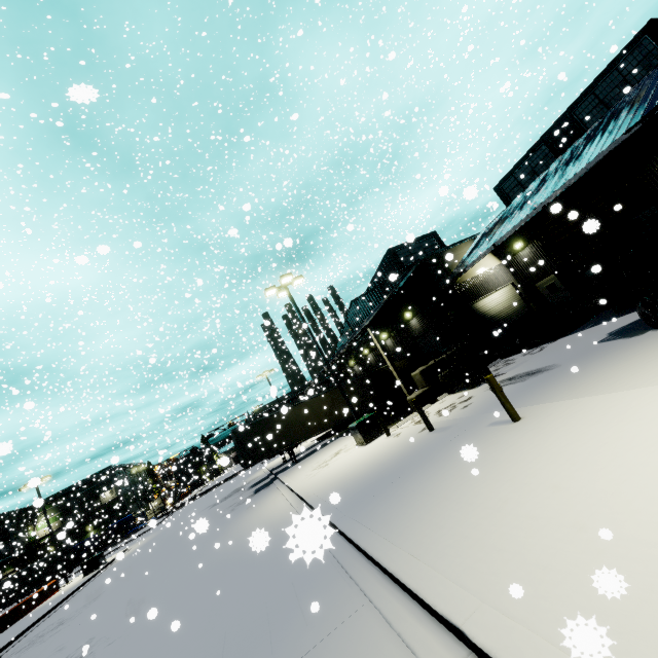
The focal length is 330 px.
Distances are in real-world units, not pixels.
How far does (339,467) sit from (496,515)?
10072 mm

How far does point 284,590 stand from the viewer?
6.47 m

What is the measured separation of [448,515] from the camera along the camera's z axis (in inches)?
205

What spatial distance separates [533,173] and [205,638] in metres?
28.4

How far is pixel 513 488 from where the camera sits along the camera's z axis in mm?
4949

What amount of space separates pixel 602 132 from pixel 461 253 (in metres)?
10.1

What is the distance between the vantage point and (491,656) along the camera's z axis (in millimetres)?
2699

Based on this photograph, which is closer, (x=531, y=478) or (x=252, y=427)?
(x=531, y=478)

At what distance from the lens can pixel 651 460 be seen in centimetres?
392

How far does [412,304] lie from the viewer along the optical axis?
81.5 feet

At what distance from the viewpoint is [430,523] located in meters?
5.29

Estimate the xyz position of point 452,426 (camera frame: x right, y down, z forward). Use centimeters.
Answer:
(390, 306, 1037)

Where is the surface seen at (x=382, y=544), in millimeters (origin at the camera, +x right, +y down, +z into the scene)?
(887, 3539, 5406)

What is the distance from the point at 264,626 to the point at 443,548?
140 inches

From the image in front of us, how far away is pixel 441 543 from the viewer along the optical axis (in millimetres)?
4586

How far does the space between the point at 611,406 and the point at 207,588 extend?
421 inches

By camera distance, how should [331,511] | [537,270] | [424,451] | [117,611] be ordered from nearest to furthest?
1. [331,511]
2. [424,451]
3. [117,611]
4. [537,270]

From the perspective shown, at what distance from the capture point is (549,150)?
21031mm

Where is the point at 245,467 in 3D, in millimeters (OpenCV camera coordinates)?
(-5794, 9562, 22750)

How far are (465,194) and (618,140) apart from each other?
1240 cm

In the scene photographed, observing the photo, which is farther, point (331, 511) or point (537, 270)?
point (537, 270)

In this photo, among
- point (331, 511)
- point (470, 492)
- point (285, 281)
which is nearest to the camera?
point (470, 492)

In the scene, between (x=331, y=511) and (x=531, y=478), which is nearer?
(x=531, y=478)
